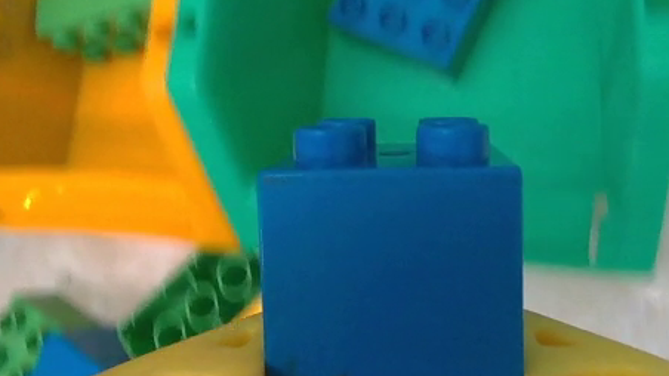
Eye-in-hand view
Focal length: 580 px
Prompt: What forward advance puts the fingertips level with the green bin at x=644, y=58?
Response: about 41 millimetres

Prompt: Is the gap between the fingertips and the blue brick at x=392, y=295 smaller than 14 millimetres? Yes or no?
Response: no

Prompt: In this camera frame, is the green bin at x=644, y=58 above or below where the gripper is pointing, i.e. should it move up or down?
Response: up

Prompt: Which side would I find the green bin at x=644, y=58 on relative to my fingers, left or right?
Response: right

